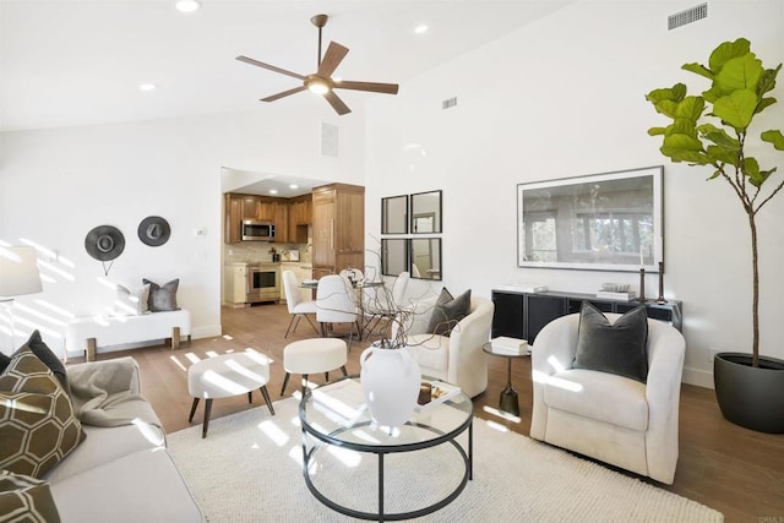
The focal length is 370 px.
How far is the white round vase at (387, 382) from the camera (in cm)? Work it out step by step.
Edge pixels: (390, 348), (390, 428)
Real size ≈ 36.6 cm
Size in pixels = 428 − 348 = 80 px
Depth = focal length × real size / size in pixels = 370 × 36.6 / 80 = 169.3 cm
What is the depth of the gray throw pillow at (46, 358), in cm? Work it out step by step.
Edge pixels: (23, 345), (70, 392)
Real size ≈ 31.4 cm
Size in pixels = √((70 − 23)² + (392 − 345)²) = 66 px
Depth = focal length × real size / size in pixels = 370 × 31.4 / 66 = 176.0 cm
